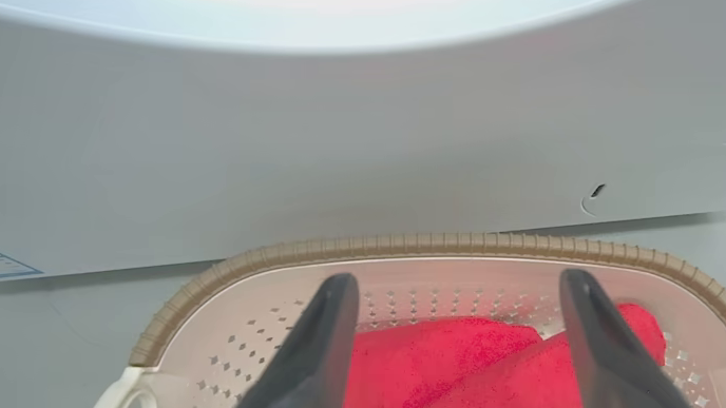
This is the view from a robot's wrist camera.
which nearer pixel x=380, y=31 vs pixel x=217, y=291: Pixel x=380, y=31.
pixel x=515, y=391 camera range: 20.6 cm.
pixel x=415, y=20 to pixel x=380, y=31 dist: 1.3 cm.
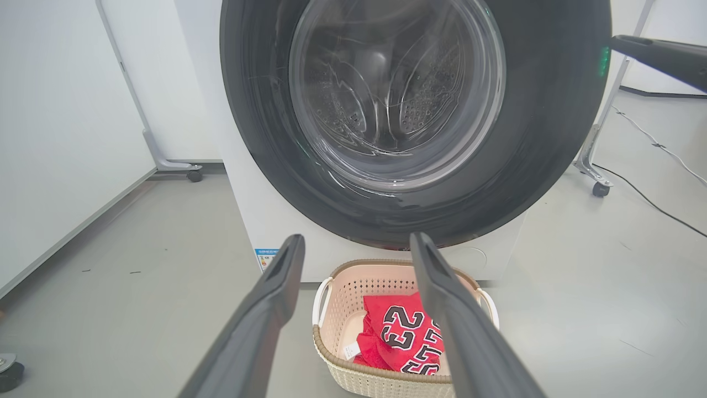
which nearer pixel x=553, y=291 vs pixel x=429, y=124: Pixel x=429, y=124.
pixel x=401, y=224 camera range: 47.1 cm.
pixel x=498, y=136 to pixel x=553, y=291 dist: 47.7 cm.
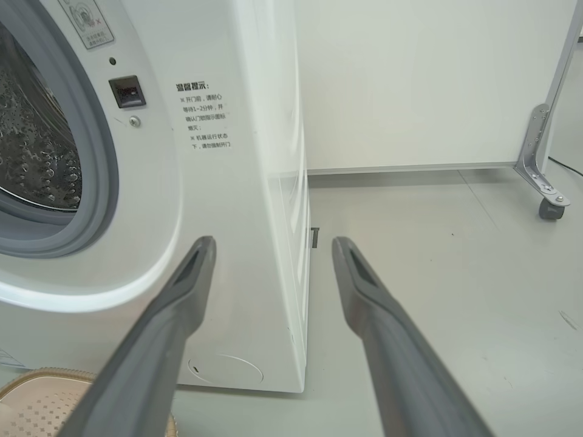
which nearer pixel x=149, y=324 vs the caster at x=548, y=206: Pixel x=149, y=324.
pixel x=396, y=112 camera range: 77.8 cm.
pixel x=119, y=367 to the caster at x=548, y=206 dist: 92.9 cm.
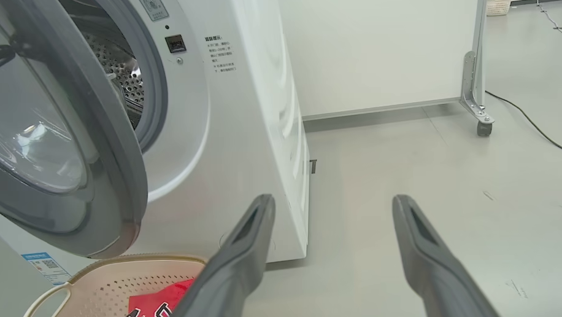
which nearer the wheeled metal post at x=475, y=78 vs pixel x=463, y=249: Pixel x=463, y=249.
the washing machine at x=248, y=109 camera range: 44.8 cm.
the wheeled metal post at x=475, y=78 to the washing machine at x=248, y=109 dist: 87.8 cm.
